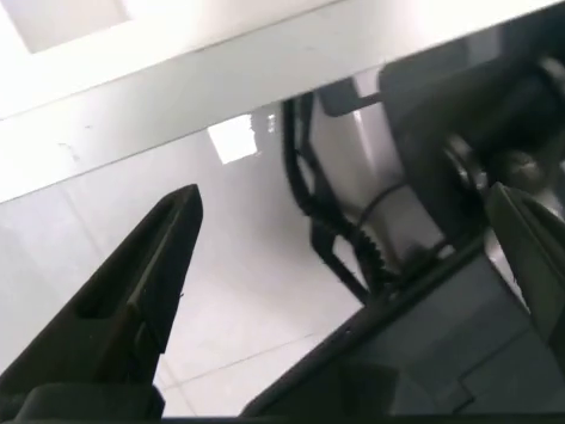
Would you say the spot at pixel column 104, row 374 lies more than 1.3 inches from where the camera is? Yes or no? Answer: yes
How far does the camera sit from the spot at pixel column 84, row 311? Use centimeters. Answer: 8.3 centimeters
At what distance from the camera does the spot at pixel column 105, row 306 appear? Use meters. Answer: 0.087 meters
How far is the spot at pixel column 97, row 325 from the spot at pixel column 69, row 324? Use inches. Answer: 0.2 inches
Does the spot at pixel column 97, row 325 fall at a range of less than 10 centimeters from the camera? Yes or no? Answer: yes
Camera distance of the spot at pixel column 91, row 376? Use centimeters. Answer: 7.0 centimeters
